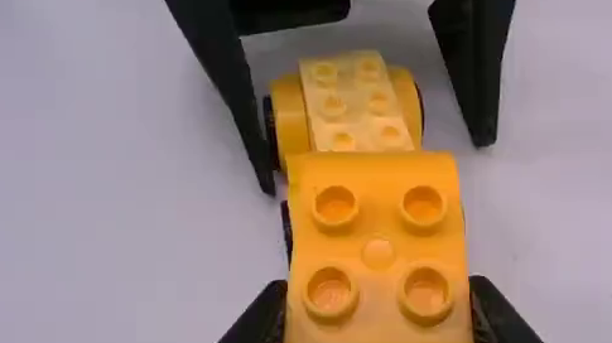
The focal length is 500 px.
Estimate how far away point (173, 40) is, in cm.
24.2
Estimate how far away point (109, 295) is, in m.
0.164
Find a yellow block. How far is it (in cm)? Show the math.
Location: (376, 341)
Edge pixels: (289, 286), (467, 286)
Span in the image = 467 − 289 = 178 px
True span ≈ 3.1 cm
Distance from the camera = focal length × true span ÷ span in the image = 500 × 3.1 ÷ 178 = 8.7 cm
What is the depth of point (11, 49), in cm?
22.9
